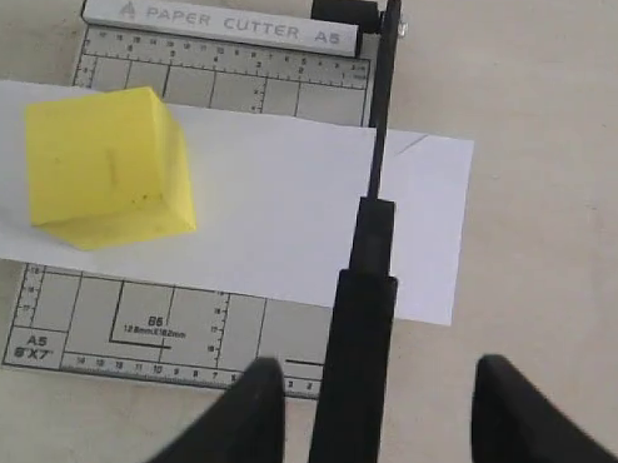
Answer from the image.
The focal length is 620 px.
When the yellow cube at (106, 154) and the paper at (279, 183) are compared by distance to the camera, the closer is the yellow cube.
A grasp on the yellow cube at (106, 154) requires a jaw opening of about 7.8 centimetres.
